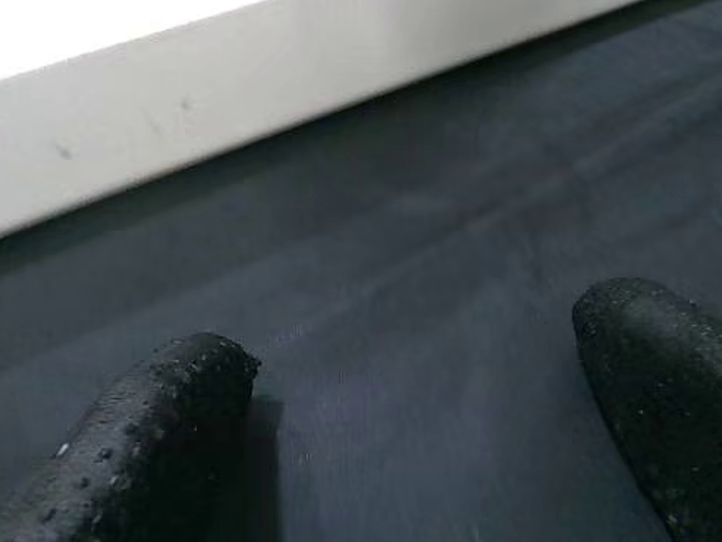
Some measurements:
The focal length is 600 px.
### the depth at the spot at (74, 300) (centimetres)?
Maybe 13.9 centimetres.

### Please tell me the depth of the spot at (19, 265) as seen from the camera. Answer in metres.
Maybe 0.147 metres.

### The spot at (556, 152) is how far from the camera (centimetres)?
Estimated at 15.6 centimetres.

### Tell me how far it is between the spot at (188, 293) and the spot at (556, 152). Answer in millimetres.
Somewhere around 99 millimetres.

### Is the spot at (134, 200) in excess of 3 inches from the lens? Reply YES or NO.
YES.

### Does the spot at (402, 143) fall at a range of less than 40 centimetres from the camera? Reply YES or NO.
YES.

